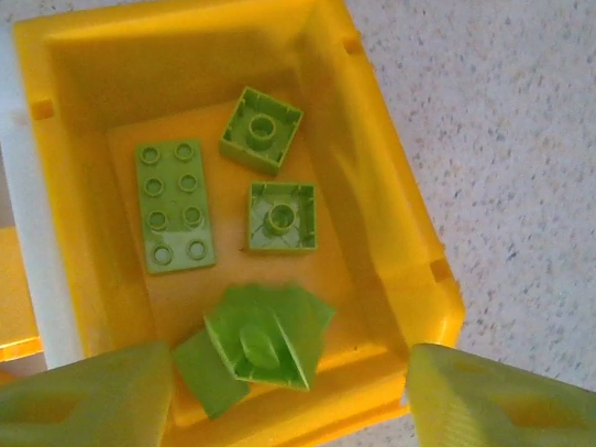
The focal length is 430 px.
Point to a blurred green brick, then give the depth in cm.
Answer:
[262, 338], 16.9 cm

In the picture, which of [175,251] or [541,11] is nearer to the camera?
[175,251]

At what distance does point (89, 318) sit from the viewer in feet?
0.41

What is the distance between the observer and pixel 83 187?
0.14m

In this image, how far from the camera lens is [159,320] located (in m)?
0.20

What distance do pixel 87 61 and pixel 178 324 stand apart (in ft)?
0.39

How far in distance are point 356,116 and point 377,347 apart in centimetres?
10.9

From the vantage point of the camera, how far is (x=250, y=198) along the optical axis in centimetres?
19.5

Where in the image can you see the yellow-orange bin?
(185, 12)

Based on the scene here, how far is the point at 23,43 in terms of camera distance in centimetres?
13.7

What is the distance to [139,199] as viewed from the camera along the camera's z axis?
0.21 metres

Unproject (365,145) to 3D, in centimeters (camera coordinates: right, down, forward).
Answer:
(2.6, -3.0, 16.4)

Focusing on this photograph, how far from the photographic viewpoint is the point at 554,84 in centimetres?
27.0

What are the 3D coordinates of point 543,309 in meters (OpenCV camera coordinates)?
(0.135, 0.047, 0.240)

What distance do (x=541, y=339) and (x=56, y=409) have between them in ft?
0.79

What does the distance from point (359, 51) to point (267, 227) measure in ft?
0.28

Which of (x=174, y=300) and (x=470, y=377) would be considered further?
(x=174, y=300)

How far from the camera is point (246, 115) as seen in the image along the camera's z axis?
0.21m

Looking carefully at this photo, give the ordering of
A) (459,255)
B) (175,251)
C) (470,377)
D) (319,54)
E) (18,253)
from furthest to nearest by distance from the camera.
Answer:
(459,255)
(175,251)
(319,54)
(18,253)
(470,377)
